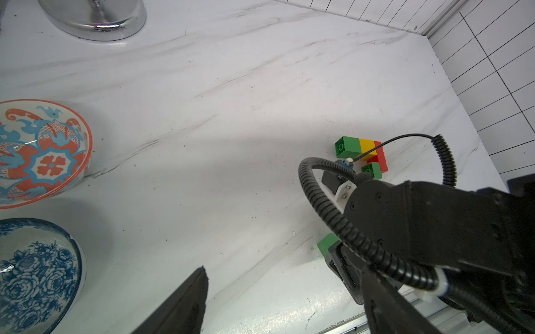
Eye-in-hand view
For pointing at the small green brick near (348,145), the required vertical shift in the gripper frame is down.
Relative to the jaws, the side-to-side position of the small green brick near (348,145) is 14.1 cm to the right.
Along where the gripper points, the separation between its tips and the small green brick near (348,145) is 28.7 cm.
